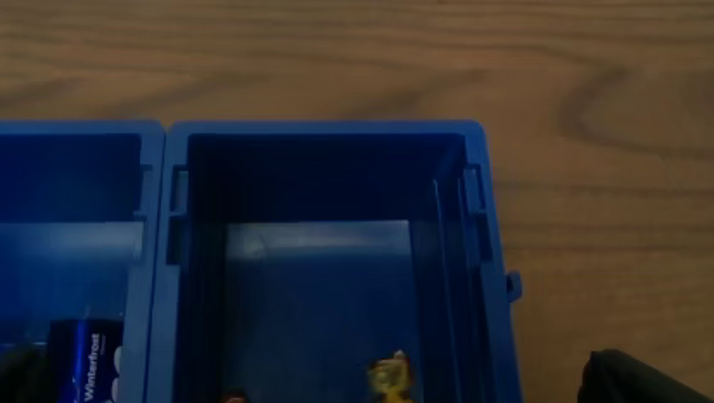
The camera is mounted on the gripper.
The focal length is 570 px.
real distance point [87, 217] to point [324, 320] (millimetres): 107
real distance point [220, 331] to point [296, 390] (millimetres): 38
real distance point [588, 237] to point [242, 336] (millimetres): 160
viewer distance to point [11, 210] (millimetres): 215
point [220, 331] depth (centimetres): 22.1
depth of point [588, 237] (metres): 0.265
